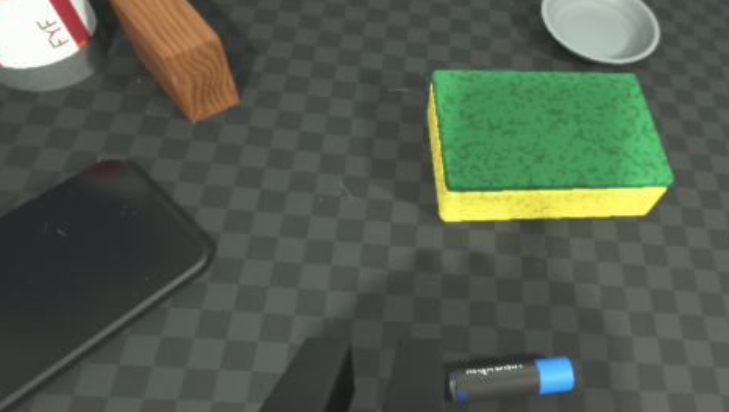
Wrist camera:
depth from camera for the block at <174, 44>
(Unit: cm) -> 26.4 centimetres
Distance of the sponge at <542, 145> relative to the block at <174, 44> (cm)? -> 17.4 centimetres
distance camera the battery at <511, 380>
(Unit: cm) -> 19.7 centimetres
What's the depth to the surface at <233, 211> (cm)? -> 26.2 centimetres
